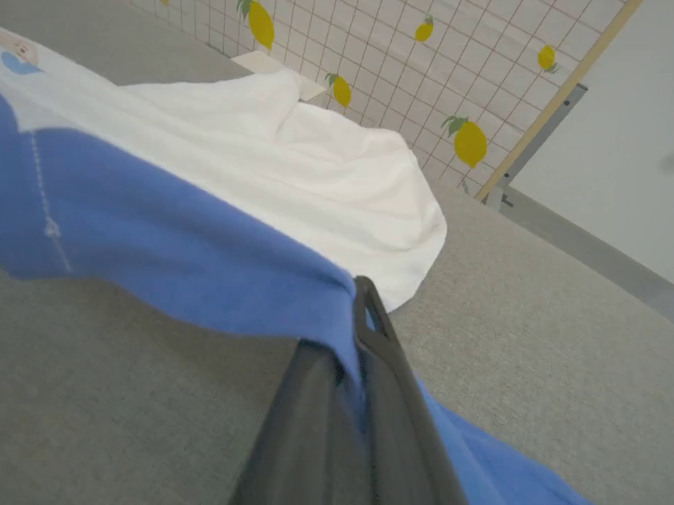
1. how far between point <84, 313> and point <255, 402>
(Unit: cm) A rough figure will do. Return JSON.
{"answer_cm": 10}
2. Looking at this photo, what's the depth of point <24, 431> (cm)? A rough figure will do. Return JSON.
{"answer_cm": 14}
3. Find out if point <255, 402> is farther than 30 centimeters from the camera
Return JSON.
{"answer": false}
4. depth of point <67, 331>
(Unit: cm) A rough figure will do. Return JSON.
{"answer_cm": 16}
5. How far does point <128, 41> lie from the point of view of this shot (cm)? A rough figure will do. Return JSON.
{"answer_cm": 34}
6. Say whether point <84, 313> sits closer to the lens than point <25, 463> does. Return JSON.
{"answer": false}
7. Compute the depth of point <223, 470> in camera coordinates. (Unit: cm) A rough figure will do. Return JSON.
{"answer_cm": 15}
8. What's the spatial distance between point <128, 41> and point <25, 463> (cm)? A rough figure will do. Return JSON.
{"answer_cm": 38}
